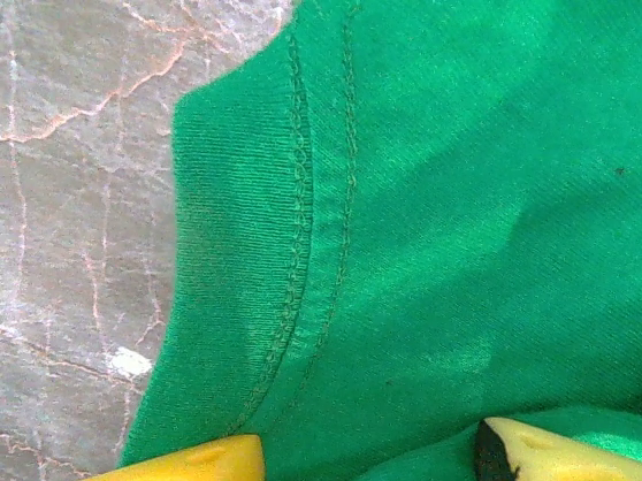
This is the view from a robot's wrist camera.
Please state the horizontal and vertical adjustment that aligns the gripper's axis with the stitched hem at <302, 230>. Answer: 1.2 cm left and 4.4 cm up
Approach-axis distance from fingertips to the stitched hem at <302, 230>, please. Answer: 0.8 cm
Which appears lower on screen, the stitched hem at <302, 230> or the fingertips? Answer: the fingertips
